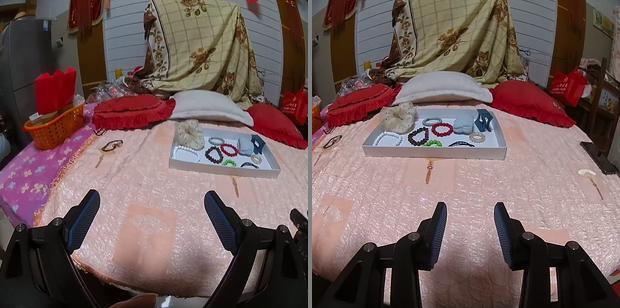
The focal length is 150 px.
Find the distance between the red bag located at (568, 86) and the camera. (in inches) Approximately 36.7 in
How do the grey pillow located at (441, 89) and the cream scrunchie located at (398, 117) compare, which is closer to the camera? The cream scrunchie
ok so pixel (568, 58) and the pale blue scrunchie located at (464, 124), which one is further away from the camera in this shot Pixel (568, 58)
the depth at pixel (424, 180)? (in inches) Approximately 10.9 in
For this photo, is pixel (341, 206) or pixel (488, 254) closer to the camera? Pixel (488, 254)
